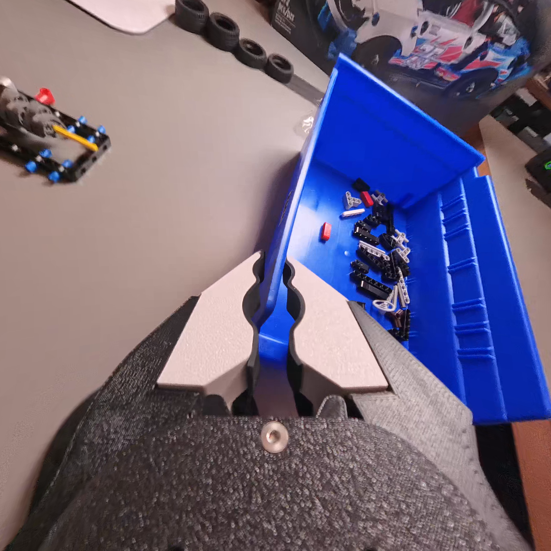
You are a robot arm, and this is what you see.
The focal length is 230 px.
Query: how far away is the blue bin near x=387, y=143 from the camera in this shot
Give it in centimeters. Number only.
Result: 27.7
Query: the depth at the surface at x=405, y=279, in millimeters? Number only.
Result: 282
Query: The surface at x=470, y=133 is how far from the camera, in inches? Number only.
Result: 16.9
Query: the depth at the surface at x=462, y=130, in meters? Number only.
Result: 0.386
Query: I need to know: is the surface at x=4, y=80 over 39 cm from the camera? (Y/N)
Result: N
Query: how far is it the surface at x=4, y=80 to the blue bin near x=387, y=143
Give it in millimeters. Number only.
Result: 357
